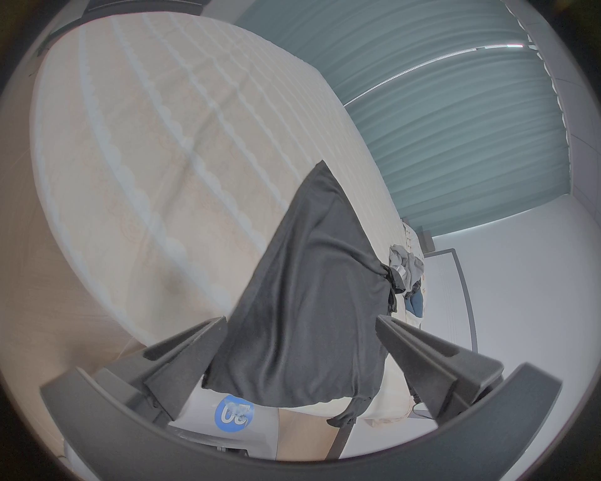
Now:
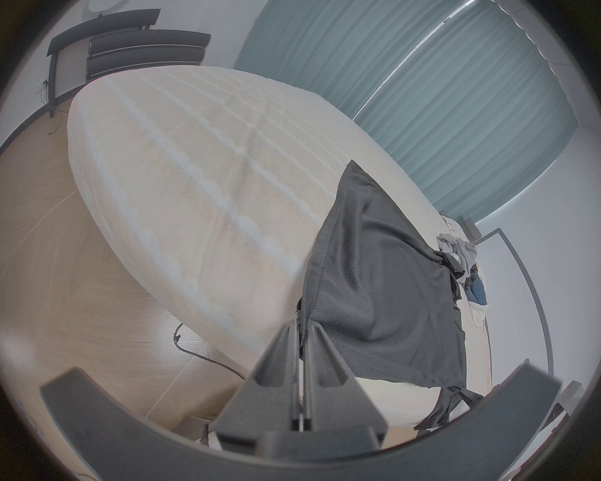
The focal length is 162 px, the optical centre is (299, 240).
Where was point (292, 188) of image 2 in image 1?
[237, 197]
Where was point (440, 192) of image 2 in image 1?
[410, 199]
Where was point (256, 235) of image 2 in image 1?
[183, 261]
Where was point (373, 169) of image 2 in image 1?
[346, 169]
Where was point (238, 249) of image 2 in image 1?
[163, 279]
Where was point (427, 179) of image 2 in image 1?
[402, 184]
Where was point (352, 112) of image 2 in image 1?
[348, 97]
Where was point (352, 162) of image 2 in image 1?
[322, 162]
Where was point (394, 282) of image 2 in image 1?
[326, 304]
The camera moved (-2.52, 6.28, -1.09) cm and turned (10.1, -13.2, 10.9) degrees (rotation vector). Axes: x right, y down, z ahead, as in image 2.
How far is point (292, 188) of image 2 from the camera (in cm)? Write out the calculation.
Same point in image 1: (237, 197)
Lens distortion: small
Without the rotation = (237, 197) rotated by (-10.1, 13.2, -10.9) degrees = (274, 236)
Parallax in y = 236 - 188 = 48 px
Pixels from centre = 236 - 240 = -4 px
Depth = (focal length * move down - pixels from centre * move ahead) / parallax = (162 * 6.28 - (-4) * (-1.09)) / 48 = (1017.36 - 4.36) / 48 = 1013 / 48 = 21.1 cm
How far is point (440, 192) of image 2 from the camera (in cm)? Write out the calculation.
Same point in image 1: (410, 199)
Lens distortion: too large to triangulate
Depth by eye: about 128.5 cm
